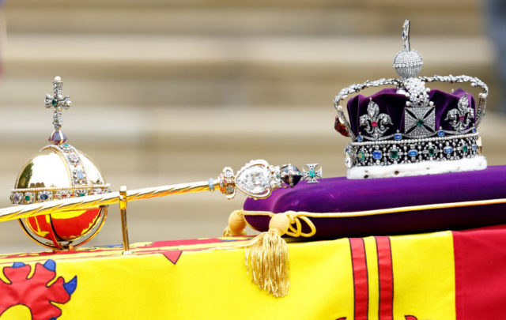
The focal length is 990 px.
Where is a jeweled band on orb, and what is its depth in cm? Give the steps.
Position in the image: (54, 193)
Edge pixels: (9, 197), (110, 189)
Size in the image = sqrt((110 - 9)**2 + (197 - 189)**2) = 101 px
Real size ~ 16.5 cm
Depth = focal length * real size / size in the image = 990 * 16.5 / 101 = 161.7 cm
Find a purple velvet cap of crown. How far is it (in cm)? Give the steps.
Position in the image: (398, 105)
Edge pixels: (348, 110), (474, 103)
Size in the image = sqrt((474 - 348)**2 + (110 - 103)**2) = 126 px
Real size ~ 22.0 cm
Depth = focal length * real size / size in the image = 990 * 22.0 / 126 = 172.9 cm
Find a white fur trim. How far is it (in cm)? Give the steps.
Position in the image: (417, 168)
Edge pixels: (346, 175), (485, 163)
Size in the image = sqrt((485 - 346)**2 + (175 - 163)**2) = 140 px
Real size ~ 24.1 cm
Depth = focal length * real size / size in the image = 990 * 24.1 / 140 = 170.4 cm
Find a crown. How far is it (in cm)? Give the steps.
Position in the image: (411, 122)
Edge pixels: (335, 127), (482, 118)
Size in the image = sqrt((482 - 335)**2 + (127 - 118)**2) = 147 px
Real size ~ 25.6 cm
Depth = focal length * real size / size in the image = 990 * 25.6 / 147 = 172.4 cm
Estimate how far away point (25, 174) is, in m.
1.633
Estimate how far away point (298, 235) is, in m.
1.565
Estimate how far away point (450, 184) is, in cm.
161.0
